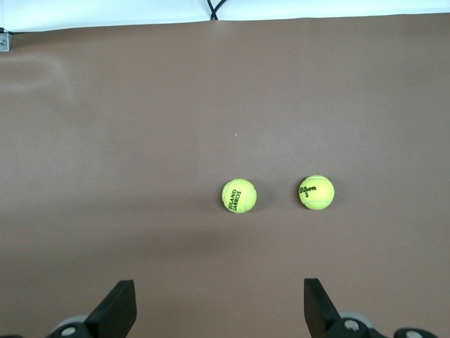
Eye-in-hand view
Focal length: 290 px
TCP to the tennis ball at (239,195) along tool axis = 37.9 centimetres
required lateral move for the tennis ball at (239,195) = Right
